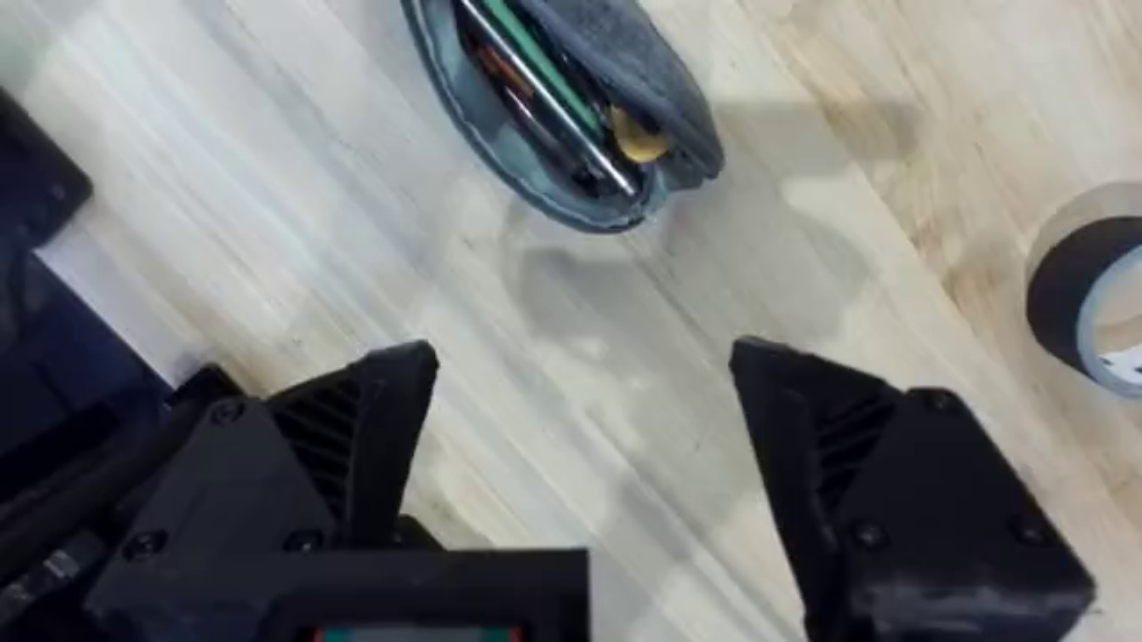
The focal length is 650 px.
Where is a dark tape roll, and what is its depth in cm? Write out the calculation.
Pixel: (1096, 252)
Endpoints: (1084, 227), (1084, 373)
Size in the image = 373 - 227 = 146 px
Real size ≈ 8.4 cm
Distance = focal length × real size / size in the image = 650 × 8.4 / 146 = 37.4 cm
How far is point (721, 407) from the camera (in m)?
0.43
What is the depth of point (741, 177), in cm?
38.4
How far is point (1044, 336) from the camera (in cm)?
38.3
